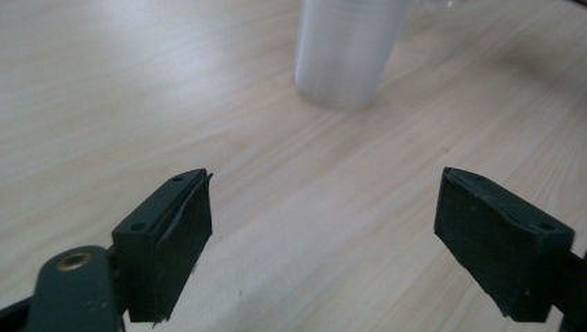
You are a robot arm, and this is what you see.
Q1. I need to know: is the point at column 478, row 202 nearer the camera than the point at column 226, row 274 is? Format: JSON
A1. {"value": true}

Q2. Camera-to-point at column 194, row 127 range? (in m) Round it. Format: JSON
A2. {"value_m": 0.22}

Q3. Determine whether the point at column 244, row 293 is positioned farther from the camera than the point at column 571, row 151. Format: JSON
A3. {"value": false}

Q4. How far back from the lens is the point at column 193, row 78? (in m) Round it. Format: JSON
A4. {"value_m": 0.25}

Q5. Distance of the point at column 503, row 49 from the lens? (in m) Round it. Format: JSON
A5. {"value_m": 0.32}

